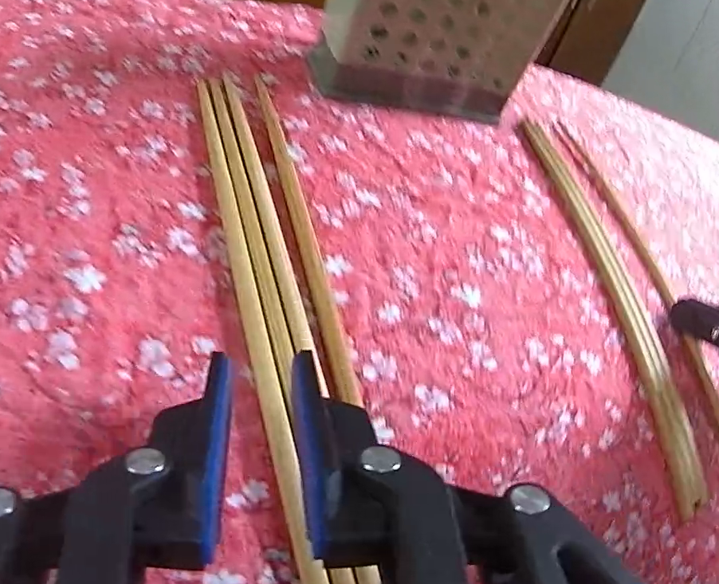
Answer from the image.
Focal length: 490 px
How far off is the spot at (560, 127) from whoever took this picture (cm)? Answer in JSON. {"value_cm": 34.6}
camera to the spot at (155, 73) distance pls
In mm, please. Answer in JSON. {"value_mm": 222}
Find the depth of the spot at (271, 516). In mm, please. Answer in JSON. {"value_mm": 124}
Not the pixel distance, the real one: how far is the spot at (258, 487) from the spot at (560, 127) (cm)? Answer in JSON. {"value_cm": 33.8}
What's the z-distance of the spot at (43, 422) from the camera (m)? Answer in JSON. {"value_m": 0.113}
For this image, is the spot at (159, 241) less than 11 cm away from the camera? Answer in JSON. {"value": false}
